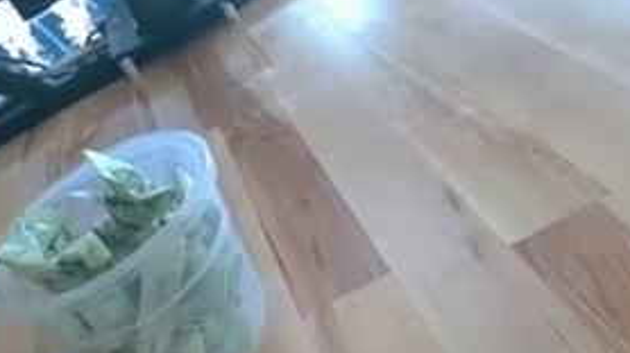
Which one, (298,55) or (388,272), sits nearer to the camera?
(388,272)

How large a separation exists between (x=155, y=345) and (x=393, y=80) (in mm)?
255

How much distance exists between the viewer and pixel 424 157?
385 mm

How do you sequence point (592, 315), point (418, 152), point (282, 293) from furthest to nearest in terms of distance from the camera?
point (418, 152) > point (282, 293) > point (592, 315)

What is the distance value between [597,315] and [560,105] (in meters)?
0.14

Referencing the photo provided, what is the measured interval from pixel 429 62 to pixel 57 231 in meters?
0.26

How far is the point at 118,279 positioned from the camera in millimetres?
245

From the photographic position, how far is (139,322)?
259 mm

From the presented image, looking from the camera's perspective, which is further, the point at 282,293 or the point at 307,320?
the point at 282,293

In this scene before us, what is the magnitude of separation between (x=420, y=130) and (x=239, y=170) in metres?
0.11

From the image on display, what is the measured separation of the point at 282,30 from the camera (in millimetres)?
618

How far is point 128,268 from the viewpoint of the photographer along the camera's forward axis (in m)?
0.24

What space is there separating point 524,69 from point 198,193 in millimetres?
221

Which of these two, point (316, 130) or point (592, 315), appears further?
point (316, 130)

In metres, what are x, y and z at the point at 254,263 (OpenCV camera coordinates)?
(-0.031, 0.044, 0.367)

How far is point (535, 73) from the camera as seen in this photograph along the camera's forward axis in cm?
40.9

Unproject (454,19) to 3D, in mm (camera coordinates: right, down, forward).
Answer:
(85, -97, 499)

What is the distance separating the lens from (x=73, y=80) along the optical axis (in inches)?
27.76

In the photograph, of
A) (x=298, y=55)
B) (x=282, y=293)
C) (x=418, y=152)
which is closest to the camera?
(x=282, y=293)

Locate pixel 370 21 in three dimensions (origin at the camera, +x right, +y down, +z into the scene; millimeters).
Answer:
(36, -109, 554)

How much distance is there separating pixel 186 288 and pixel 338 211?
0.13 m

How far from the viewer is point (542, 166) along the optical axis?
0.34 metres

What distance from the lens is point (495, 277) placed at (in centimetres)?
29.9
